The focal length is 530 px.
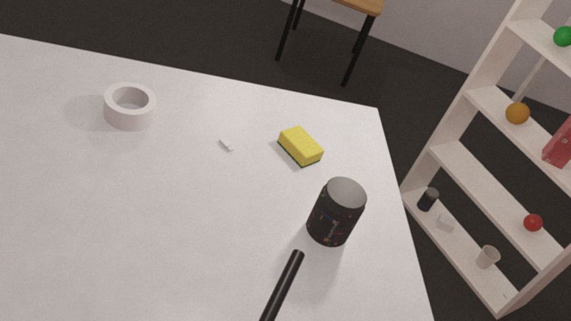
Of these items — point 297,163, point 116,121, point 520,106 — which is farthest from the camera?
point 520,106

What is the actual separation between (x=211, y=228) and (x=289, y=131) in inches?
12.66

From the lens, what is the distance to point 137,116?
1.10 meters

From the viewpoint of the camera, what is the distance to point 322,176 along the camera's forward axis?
119.2 centimetres

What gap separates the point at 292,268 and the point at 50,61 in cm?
76.8

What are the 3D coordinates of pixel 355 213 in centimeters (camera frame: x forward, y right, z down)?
(98.4, 12.9, 9.7)

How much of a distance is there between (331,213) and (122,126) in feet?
1.56

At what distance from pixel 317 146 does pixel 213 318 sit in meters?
0.48

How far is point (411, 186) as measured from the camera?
2.35 metres

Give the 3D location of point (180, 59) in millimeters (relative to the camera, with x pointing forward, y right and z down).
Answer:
(2627, -519, -497)

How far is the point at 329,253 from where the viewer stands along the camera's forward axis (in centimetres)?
104.0

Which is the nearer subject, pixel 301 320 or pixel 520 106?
pixel 301 320

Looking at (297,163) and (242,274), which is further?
(297,163)

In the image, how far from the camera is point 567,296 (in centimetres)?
220.6

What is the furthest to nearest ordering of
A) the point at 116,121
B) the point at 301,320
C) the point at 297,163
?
1. the point at 297,163
2. the point at 116,121
3. the point at 301,320

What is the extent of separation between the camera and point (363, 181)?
3.996 ft

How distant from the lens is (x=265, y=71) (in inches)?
108.66

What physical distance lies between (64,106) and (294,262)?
61.7 centimetres

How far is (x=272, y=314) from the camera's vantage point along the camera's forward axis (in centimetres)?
79.3

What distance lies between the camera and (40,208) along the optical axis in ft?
3.06

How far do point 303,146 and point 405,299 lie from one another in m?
0.39

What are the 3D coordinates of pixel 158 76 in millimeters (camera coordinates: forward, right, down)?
(1281, -305, -201)

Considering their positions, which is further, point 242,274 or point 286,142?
point 286,142
